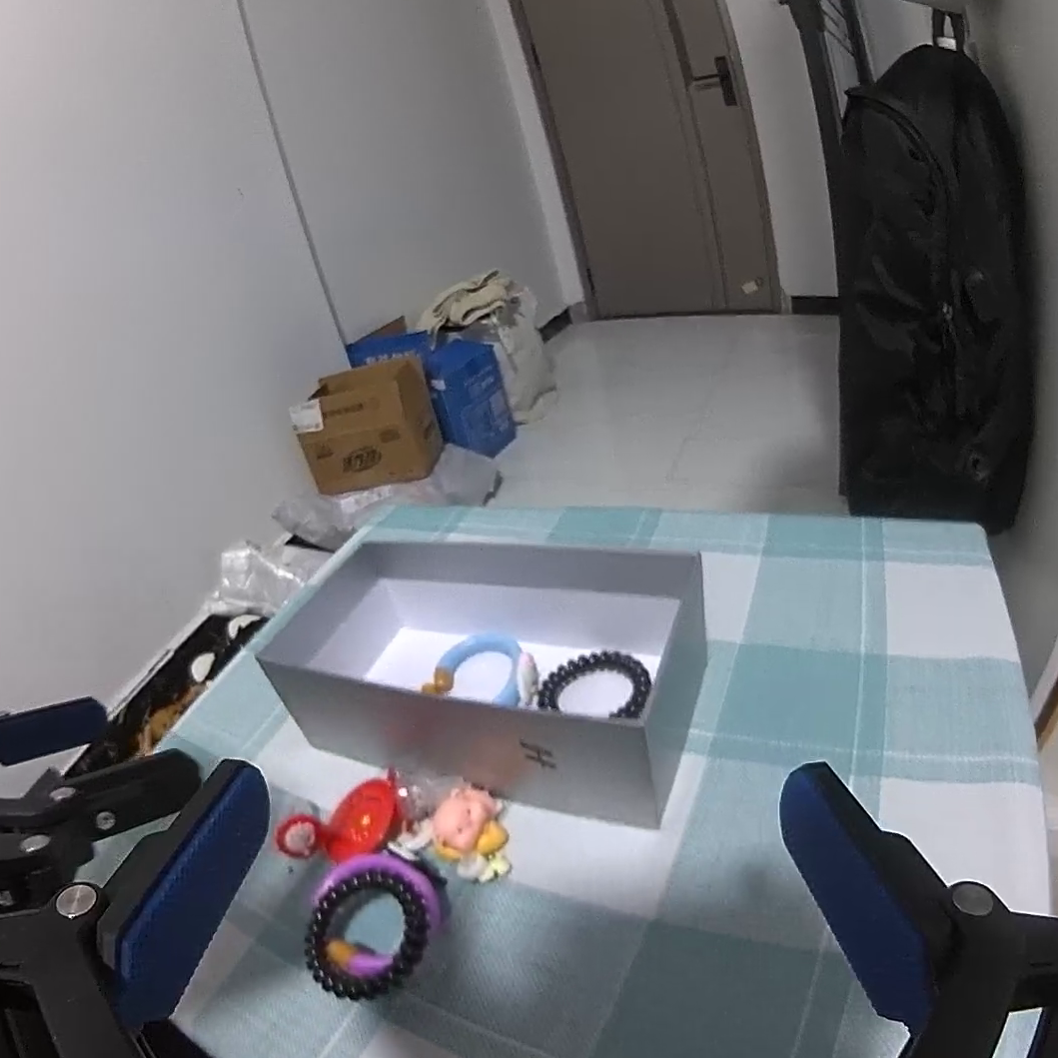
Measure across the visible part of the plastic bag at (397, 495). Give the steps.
Physical size ≈ 48.6 cm
Edge pixels: (287, 529), (495, 465)
Size in pixels = √((495 - 287)² + (529 - 465)²) = 218 px
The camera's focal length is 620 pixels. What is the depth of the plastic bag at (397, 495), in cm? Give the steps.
Distance = focal length · physical size / size in pixels = 620 · 48.6 / 218 = 138.2 cm
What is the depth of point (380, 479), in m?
1.26
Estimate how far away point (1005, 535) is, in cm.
44.9
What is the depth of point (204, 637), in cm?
109.6
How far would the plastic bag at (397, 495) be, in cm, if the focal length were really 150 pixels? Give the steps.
Distance = focal length · physical size / size in pixels = 150 · 48.6 / 218 = 33.4 cm
